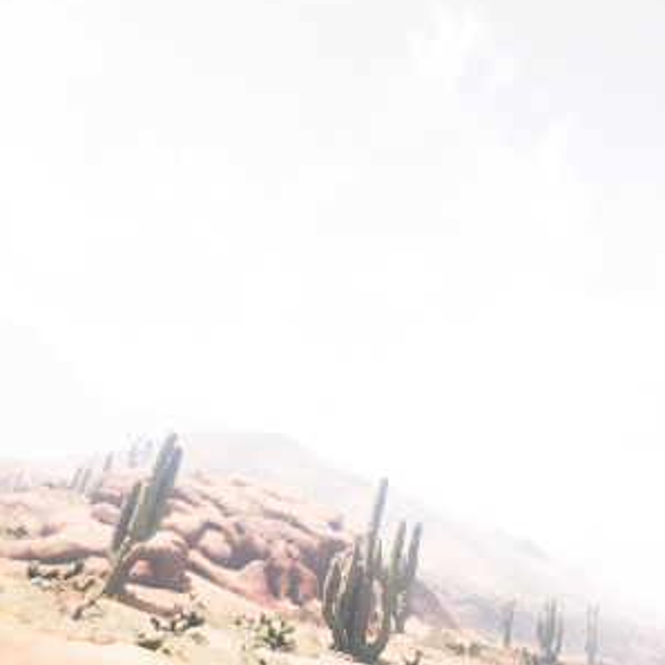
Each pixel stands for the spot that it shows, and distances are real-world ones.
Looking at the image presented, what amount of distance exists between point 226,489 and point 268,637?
723 inches

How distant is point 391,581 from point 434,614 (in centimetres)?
3179

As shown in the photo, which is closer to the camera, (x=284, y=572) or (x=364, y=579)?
(x=364, y=579)

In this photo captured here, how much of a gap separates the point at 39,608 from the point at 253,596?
15679 mm

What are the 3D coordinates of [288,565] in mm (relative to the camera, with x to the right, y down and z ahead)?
(-1504, 8409, 26773)

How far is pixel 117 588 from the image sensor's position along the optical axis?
15203 mm

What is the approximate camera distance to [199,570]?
85.1ft

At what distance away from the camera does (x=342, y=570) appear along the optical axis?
17007 mm

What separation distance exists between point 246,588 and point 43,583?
1471 centimetres

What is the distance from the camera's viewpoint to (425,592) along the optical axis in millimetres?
47194

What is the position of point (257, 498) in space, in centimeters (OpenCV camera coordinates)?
(-303, 687, 3050)

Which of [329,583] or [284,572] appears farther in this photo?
[284,572]

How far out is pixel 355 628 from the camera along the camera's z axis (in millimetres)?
16333

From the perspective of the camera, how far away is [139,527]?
1556cm

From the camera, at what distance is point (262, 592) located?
25799 millimetres

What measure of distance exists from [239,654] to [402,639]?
67.2ft

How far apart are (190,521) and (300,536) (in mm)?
4173

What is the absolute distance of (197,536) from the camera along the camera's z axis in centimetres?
2725

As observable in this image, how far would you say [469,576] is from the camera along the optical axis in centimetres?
7729

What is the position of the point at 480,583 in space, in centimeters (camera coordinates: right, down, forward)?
(1560, 2591, 7609)
